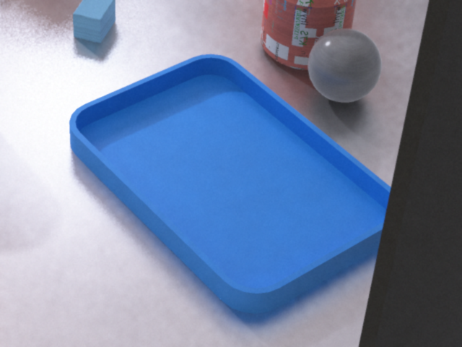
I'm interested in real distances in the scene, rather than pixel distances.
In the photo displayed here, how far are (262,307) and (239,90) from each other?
264 millimetres

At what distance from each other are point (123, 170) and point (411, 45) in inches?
13.20

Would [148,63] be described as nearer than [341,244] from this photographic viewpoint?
No

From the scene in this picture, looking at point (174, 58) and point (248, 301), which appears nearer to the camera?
point (248, 301)

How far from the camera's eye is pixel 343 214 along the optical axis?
1008 millimetres

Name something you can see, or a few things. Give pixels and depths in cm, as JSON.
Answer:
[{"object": "ball", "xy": [344, 65], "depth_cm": 107.4}]

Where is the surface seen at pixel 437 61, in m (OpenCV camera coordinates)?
(0.077, -0.041, 0.454)

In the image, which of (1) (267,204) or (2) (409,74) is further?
(2) (409,74)

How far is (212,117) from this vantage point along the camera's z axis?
1089mm

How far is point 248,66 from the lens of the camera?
1.152m

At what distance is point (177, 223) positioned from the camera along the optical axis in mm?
989

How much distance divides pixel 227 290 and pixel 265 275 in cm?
4.4

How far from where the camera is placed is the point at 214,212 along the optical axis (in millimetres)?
1001

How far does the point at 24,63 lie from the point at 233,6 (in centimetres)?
22.3

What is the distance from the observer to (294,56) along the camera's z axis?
1.137m

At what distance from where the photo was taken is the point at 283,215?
1003mm

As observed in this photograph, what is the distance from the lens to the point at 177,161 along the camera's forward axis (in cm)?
104.3

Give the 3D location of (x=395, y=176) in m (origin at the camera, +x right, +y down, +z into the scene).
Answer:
(0.067, 0.001, 0.497)
